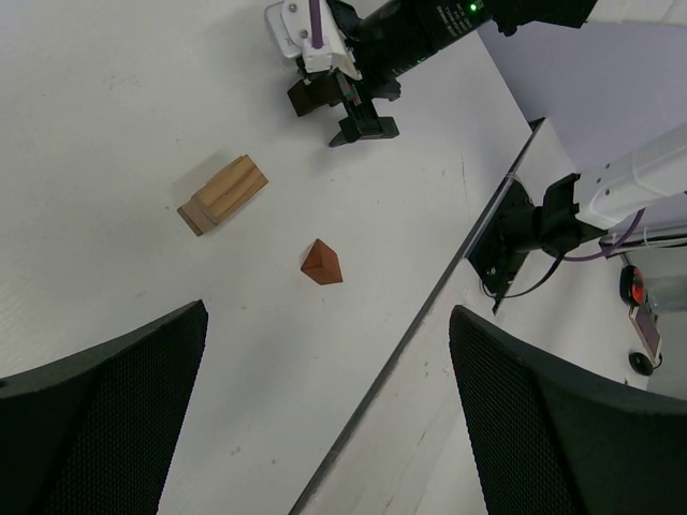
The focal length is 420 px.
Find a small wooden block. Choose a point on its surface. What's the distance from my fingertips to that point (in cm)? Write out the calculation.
Where the fingertips would meet: pixel (325, 310), depth ≈ 14.9 cm
Small wooden block: pixel (320, 267), depth ≈ 41.0 cm
Ahead = object depth - fingertip depth = 41.0 - 14.9 = 26.1 cm
Right of the fingertips ≈ -1.5 cm
Down from the fingertips ≈ -1.0 cm
Straight-line distance = sqrt(ahead^2 + right^2 + down^2) = sqrt(26.1^2 + (-1.5)^2 + (-1.0)^2) = 26.2 cm
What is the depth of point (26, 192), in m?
0.308
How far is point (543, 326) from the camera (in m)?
0.697
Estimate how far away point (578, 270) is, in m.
0.803
